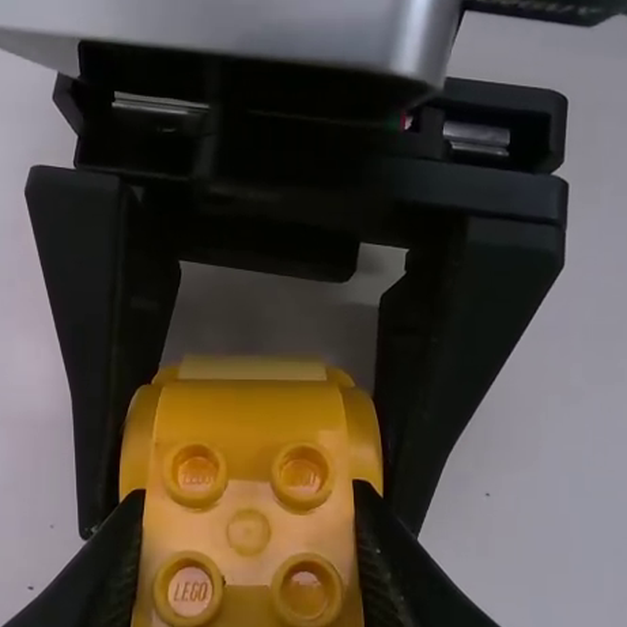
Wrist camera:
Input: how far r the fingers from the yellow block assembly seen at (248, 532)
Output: About 0.017 m
